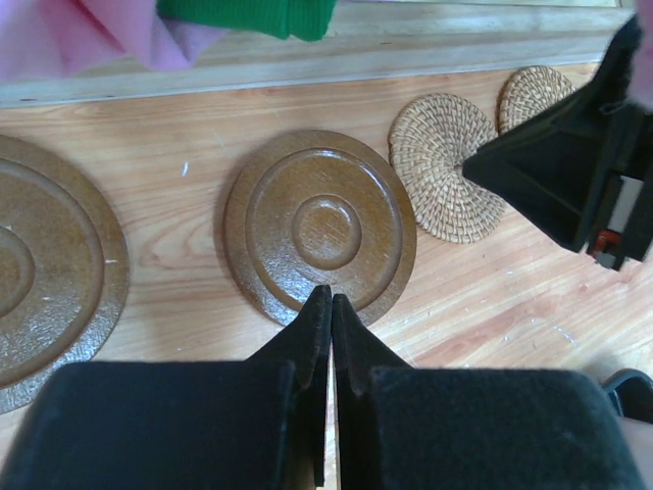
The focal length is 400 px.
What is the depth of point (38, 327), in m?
0.16
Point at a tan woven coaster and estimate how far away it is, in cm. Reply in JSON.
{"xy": [439, 130], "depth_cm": 25.9}
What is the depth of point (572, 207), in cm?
18.0
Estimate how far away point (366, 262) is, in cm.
22.2
